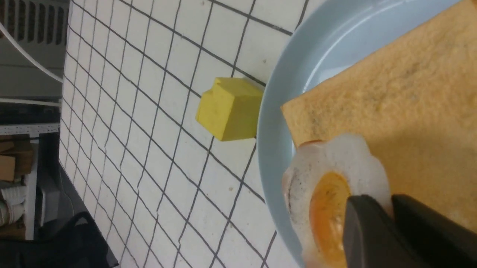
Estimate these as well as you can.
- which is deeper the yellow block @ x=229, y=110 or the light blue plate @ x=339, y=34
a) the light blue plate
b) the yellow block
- b)
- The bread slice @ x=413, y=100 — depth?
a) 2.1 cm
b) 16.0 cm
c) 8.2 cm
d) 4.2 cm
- b)
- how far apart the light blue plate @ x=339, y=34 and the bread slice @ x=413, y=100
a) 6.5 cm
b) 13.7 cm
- a)
